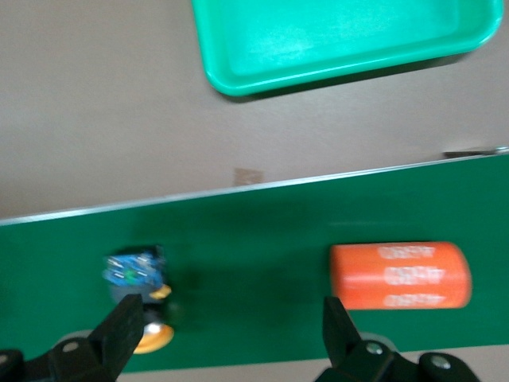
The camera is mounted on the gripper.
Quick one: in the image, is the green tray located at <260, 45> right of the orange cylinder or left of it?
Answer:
Left
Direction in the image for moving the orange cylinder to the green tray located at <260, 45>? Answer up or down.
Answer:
Up
